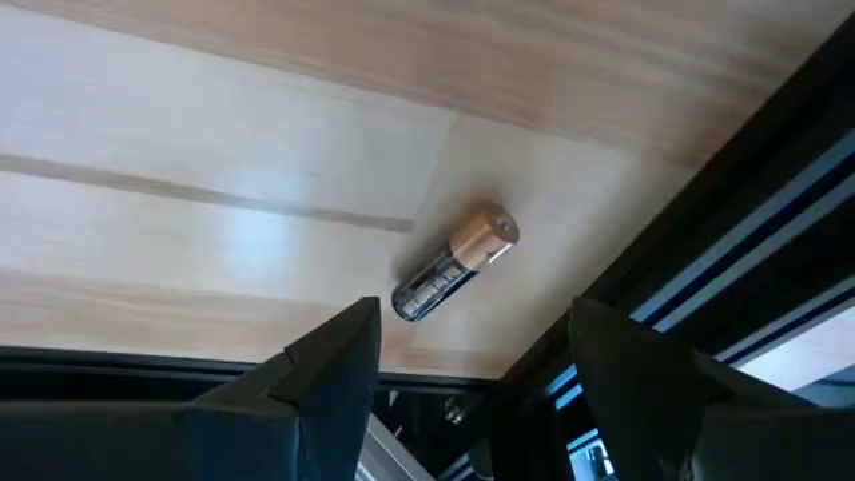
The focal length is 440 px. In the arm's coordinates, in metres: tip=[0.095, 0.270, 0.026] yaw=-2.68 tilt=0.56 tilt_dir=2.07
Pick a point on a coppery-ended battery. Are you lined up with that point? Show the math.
Coppery-ended battery: pixel (485, 235)
Spot straight below the gripper: (470, 241)
Offset right in the image: about 0.004 m
Offset up in the image: about 0.002 m
Image right, in the arm's axes = (cos(yaw), sin(yaw)) = (cos(-2.68), sin(-2.68)) = (-0.895, -0.445)
Image up, in the arm's axes = (-sin(yaw), cos(yaw)) = (0.445, -0.895)
Move = offset right * image right + offset up * image up = 0.004 * (-0.895, -0.445) + 0.002 * (0.445, -0.895) = (-0.003, -0.004) m
Target = tip + move = (0.095, 0.270) + (-0.003, -0.004) = (0.092, 0.266) m
Distance to move = sqrt((-0.003)^2 + (-0.004)^2) = 0.005 m
Lined up (within 0.02 m)? 0.005 < 0.02, so yes
